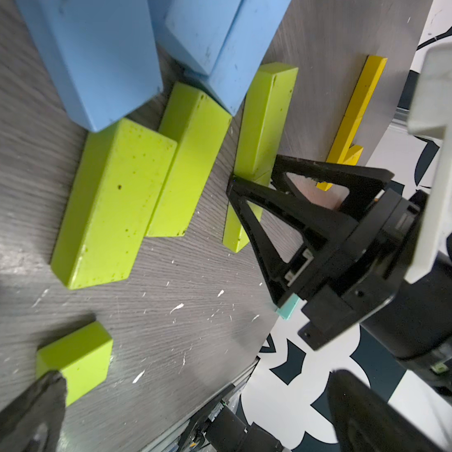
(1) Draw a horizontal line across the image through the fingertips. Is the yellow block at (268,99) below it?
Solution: Nope.
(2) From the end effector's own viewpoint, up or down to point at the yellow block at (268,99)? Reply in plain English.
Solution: Up, as the camera sees it.
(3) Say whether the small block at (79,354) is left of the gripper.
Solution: Yep.
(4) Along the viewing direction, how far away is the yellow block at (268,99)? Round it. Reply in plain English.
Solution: 15 centimeters, roughly.
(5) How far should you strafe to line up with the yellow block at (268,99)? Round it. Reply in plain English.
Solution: For the yellow block at (268,99): 4 centimeters to the right.
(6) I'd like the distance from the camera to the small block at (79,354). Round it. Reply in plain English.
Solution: About 12 centimeters from the camera.
